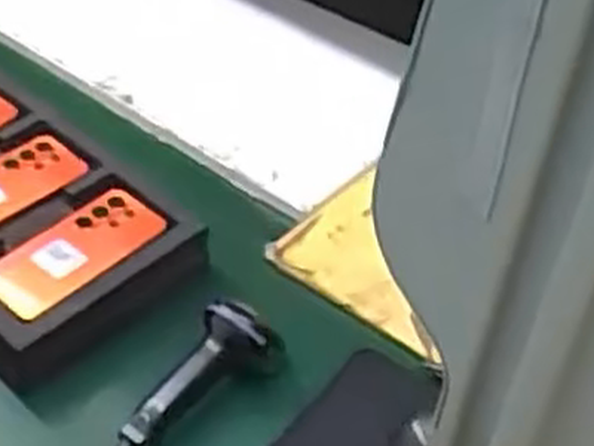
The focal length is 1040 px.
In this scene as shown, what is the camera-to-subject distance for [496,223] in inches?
13.31

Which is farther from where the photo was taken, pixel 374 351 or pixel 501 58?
pixel 374 351

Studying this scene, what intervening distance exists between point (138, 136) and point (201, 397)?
37.1 cm

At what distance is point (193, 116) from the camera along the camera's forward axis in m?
1.70

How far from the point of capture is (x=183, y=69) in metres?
1.62

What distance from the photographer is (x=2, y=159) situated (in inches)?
40.89

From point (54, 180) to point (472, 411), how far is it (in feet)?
2.32

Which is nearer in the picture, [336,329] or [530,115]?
[530,115]

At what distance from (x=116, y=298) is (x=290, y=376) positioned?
173 mm

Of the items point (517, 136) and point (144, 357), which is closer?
point (517, 136)

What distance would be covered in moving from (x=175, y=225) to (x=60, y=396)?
192 mm

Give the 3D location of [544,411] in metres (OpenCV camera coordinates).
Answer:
(0.087, 0.066, 0.374)

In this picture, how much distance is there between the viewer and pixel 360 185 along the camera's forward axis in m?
1.09

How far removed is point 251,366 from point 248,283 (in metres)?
0.13

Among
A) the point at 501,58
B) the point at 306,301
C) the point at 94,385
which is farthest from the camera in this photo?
the point at 306,301

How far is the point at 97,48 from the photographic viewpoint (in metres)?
1.65

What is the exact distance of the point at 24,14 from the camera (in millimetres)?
1641

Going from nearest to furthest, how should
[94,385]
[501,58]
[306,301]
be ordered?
[501,58]
[94,385]
[306,301]

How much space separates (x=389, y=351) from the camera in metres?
0.95

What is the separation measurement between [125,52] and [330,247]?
72.6cm

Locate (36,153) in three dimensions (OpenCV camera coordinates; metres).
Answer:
(-0.267, -0.071, 1.046)

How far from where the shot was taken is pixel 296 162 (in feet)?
5.48

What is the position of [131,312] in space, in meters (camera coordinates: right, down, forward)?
(-0.150, 0.082, 0.931)
